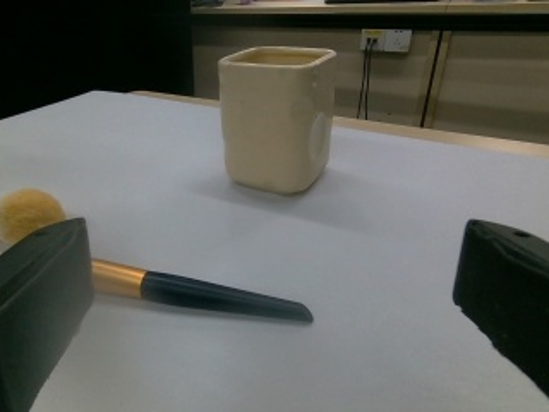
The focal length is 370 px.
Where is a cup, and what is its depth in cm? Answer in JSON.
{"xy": [275, 79], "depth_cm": 27.0}
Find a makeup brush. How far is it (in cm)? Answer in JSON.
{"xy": [2, 218], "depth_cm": 25.4}
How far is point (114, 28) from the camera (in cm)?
130.4
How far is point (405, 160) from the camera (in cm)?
37.2
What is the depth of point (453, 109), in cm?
136.1
